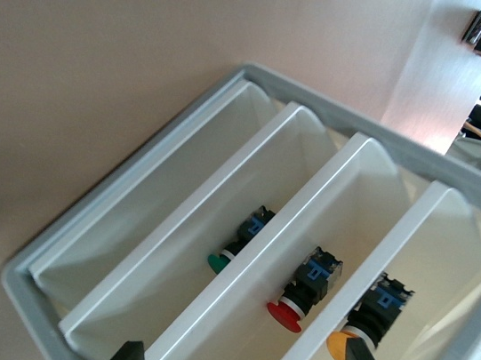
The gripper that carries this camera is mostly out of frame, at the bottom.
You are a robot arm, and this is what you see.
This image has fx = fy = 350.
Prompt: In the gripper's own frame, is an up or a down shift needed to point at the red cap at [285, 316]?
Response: down

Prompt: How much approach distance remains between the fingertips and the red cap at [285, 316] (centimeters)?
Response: approximately 14cm

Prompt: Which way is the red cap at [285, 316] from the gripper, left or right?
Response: right

